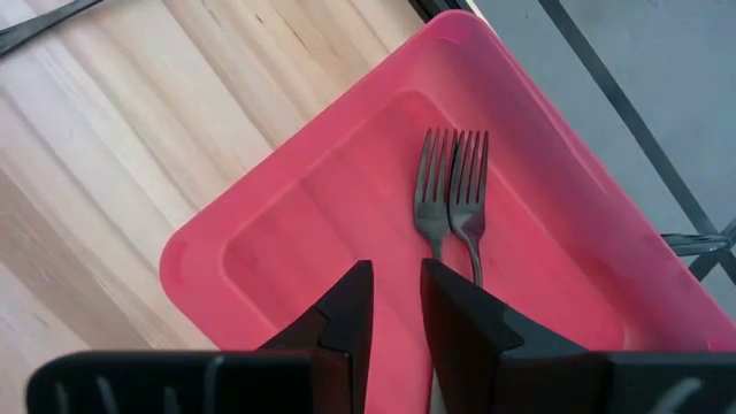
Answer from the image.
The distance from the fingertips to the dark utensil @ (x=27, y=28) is 238 mm.
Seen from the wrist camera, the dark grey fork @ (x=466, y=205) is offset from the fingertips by 52 mm right.
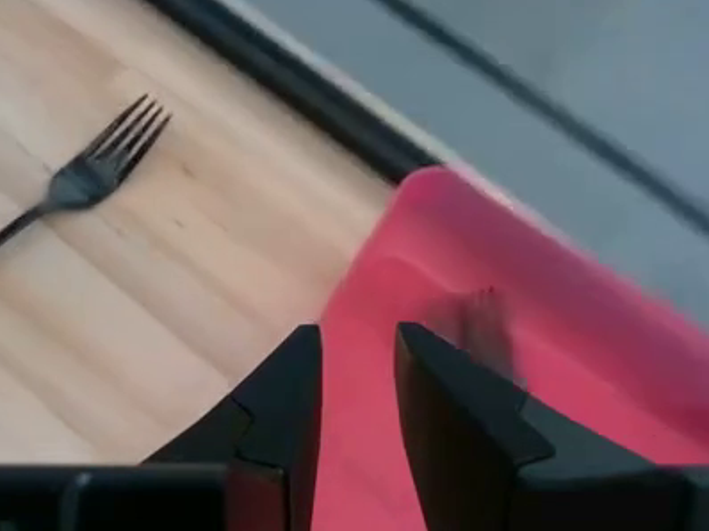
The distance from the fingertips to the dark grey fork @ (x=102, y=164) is 210 mm.
